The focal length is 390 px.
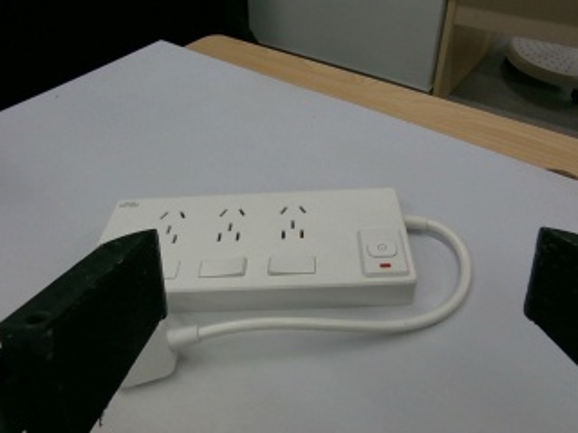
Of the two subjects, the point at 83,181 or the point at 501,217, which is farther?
the point at 83,181

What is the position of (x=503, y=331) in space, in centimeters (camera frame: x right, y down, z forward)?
(12.9, 6.9, 22.9)

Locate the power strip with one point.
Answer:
(262, 248)

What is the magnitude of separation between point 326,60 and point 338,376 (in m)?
1.564

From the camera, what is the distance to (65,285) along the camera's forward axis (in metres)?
0.071

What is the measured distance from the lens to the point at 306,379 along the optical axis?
0.727 ft

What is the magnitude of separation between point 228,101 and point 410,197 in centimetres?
24.1

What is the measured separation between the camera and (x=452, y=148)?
35.5cm

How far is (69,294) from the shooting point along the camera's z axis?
0.068 metres

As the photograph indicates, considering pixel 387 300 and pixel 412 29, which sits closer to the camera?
pixel 387 300

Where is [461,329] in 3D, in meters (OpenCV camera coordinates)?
(0.105, 0.069, 0.233)

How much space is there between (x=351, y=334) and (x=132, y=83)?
0.419m

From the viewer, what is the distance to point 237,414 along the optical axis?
0.213m

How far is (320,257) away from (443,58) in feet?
4.407

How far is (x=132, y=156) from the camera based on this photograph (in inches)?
15.26

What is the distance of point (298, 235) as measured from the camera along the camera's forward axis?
0.265 meters

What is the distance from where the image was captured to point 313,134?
1.273ft

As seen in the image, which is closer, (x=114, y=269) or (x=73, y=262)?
(x=114, y=269)
